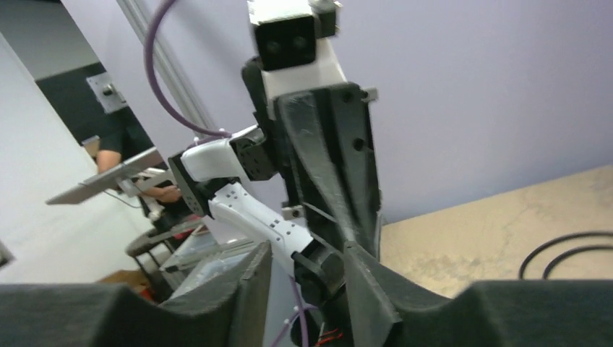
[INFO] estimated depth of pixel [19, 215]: 204.1 cm.
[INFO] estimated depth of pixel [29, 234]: 205.5 cm.
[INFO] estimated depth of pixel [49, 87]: 100.0 cm.
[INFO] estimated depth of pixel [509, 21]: 53.2 cm.
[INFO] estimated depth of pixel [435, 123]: 62.8 cm.
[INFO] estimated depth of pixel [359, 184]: 19.1 cm.
